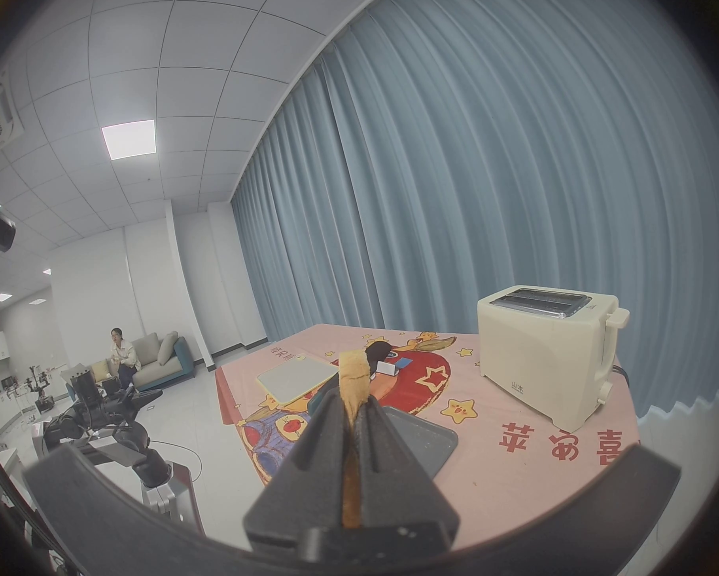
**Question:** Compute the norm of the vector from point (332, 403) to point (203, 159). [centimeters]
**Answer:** 326.9 cm.

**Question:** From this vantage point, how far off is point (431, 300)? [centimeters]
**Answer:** 119.2 cm.

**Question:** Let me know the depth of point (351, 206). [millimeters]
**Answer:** 1348 mm.

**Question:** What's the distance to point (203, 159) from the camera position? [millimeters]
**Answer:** 1988 mm.

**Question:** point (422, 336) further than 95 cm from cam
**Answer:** No.

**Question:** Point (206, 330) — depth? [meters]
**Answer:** 3.147 m.

